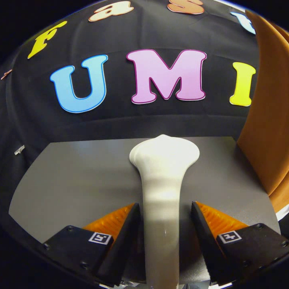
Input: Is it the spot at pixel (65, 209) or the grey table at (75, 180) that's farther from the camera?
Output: The grey table at (75, 180)
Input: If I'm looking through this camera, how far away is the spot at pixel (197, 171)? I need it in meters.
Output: 0.185 meters
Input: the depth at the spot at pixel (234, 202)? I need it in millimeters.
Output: 128 millimeters
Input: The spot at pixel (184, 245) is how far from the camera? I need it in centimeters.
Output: 9.9 centimeters
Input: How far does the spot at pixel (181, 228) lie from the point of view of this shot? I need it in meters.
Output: 0.119 meters
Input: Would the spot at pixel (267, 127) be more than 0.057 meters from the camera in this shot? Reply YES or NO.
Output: YES
